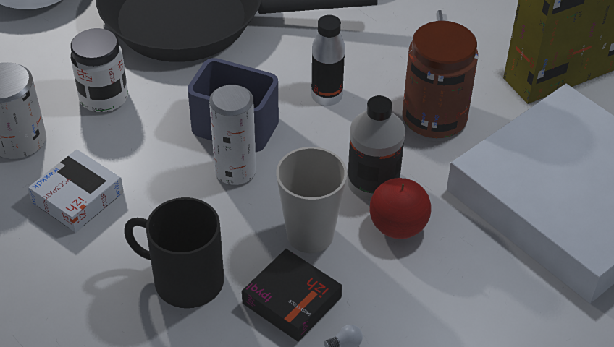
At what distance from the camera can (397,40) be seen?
1598 mm

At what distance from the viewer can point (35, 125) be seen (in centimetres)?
141.2

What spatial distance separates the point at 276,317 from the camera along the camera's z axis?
1248mm

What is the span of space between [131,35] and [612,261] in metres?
0.75

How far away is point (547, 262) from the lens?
51.68 inches

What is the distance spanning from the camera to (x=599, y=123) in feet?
4.64

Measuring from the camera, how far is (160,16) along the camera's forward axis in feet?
5.32

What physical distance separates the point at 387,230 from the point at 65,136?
0.46 meters

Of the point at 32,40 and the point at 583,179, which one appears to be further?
the point at 32,40

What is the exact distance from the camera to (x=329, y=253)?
1335 millimetres

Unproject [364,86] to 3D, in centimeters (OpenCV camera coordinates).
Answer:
(8.0, -12.2, 153.2)

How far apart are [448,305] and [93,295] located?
1.365 feet

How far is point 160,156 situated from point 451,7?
51.2cm

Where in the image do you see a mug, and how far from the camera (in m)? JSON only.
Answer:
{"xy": [182, 234], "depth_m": 1.303}

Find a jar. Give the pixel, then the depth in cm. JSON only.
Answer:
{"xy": [439, 79], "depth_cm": 137.9}

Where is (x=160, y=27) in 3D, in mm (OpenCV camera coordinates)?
(-214, -213, 1605)

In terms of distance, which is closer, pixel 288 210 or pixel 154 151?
pixel 288 210

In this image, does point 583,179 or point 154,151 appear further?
point 154,151

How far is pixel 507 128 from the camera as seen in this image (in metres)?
1.41
